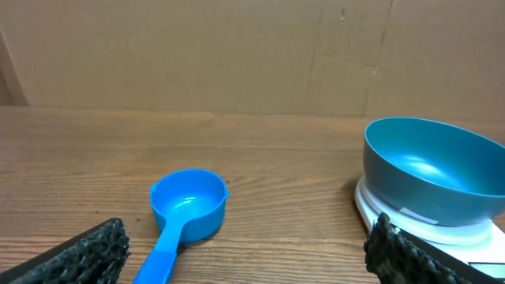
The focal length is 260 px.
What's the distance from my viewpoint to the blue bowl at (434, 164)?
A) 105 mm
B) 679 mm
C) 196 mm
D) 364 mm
D) 364 mm

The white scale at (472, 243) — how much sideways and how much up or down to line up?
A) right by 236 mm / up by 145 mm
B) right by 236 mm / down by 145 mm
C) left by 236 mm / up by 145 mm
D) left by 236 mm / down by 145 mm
B) right by 236 mm / down by 145 mm

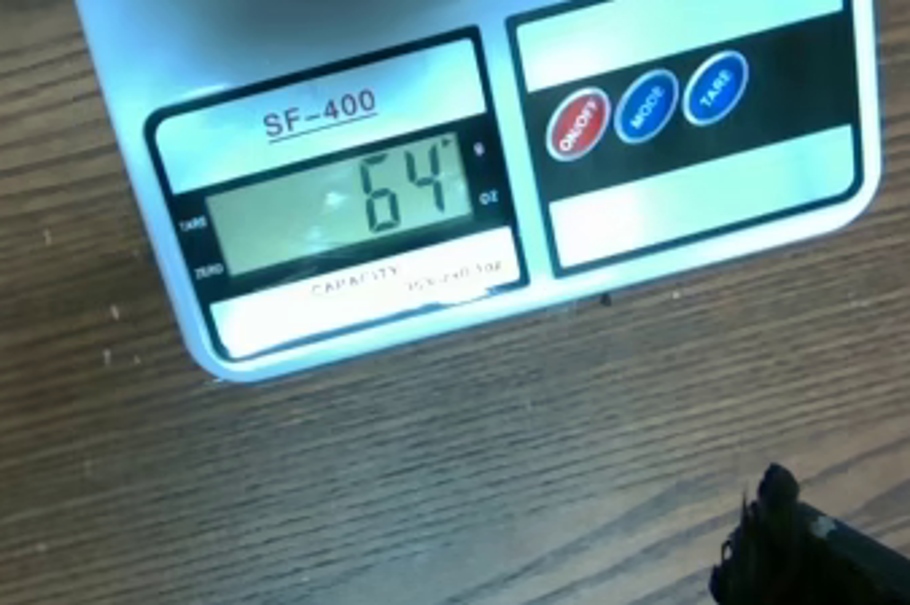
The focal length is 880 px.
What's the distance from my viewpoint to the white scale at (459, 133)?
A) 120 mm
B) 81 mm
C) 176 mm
C) 176 mm

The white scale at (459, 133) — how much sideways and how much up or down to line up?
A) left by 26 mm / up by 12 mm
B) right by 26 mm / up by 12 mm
B) right by 26 mm / up by 12 mm

